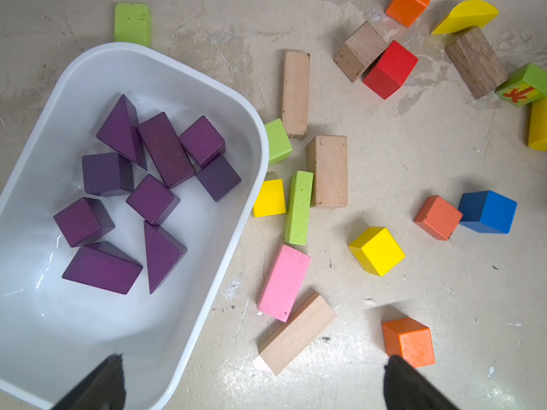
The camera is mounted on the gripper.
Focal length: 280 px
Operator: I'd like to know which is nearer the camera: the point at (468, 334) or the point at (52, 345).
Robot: point at (52, 345)
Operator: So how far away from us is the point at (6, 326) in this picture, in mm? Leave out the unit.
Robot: 202
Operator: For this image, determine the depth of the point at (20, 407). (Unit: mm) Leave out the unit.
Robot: 232
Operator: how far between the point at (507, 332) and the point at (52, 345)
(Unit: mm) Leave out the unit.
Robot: 419
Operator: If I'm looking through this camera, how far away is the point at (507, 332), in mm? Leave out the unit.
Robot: 289
